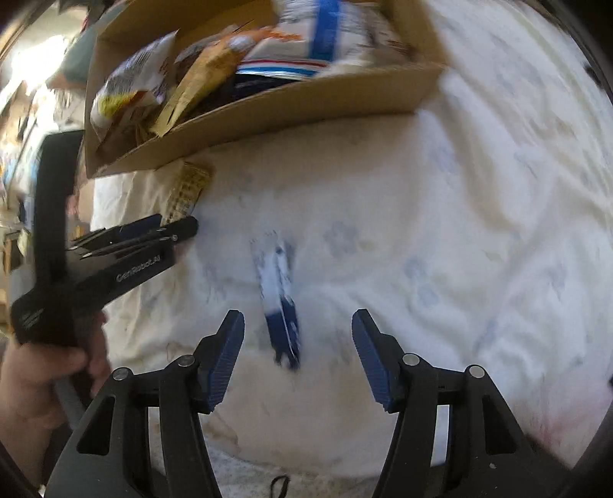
> So how far away from us is the surface at [383, 104] in this picture in centimetres? Answer in JSON.
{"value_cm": 12.4}
> Depth of the surface at [331, 96] from the viewer in centimetres? Answer in JSON.
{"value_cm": 10.9}
> Depth-wise, the surface at [222, 351] or the surface at [347, 196]: which comes first? Answer in JSON.
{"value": "surface at [222, 351]"}
> From this vantage point, how far off is the surface at [364, 249] in centimetres? Answer in JSON.
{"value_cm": 15.3}
> I'd like the distance from the camera to the surface at [330, 450]. In centimetres, please. Answer in JSON.
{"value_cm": 14.0}
> What is the depth value of the surface at [415, 249] in centimetres? Answer in JSON.
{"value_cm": 14.0}
